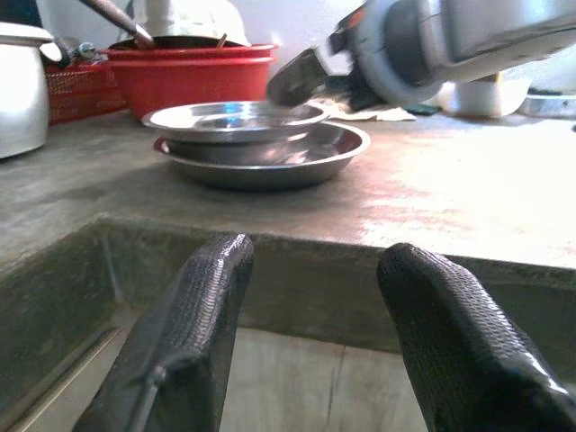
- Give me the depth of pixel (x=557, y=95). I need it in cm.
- 58.0 centimeters
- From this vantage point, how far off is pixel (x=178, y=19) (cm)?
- 50.4 centimeters
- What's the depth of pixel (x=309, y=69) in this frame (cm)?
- 22.8 centimeters
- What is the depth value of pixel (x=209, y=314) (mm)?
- 62 millimeters
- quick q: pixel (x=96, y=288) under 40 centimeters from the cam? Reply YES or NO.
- YES
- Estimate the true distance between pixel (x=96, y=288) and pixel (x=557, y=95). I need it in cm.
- 69.4 centimeters
